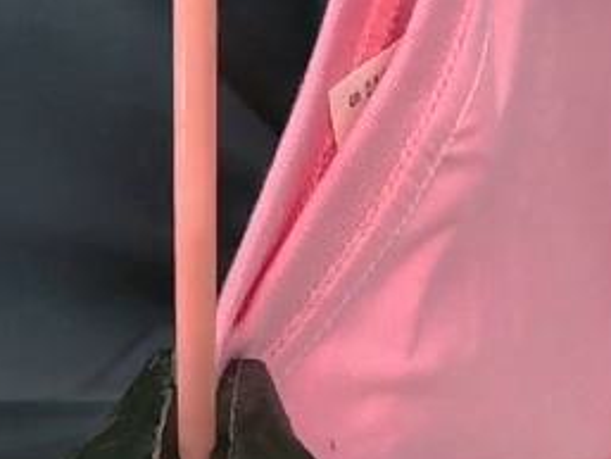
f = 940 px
### Distance of pixel 326,112 from the lens? Report lengths in mm. A rough figure will do. Leave out the unit.
156

### Pixel 341,272 — depth? Report lengths in mm. A rough figure will do. Leave out the unit.
160

### Of pixel 77,32 and pixel 460,55, which has the smaller depth?
pixel 460,55

### How much distance separates the camera from pixel 70,84? Report lengths in mm. A rough figure will do. Leave out the unit.
296

### From this vantage point, how far off is pixel 353,265? Report lengths in mm. A rough figure will do. Leave out the unit.
162

### Find the distance between pixel 345,143 and the camera. Report lengths in mm. A rough figure will do. Leave out the unit.
155

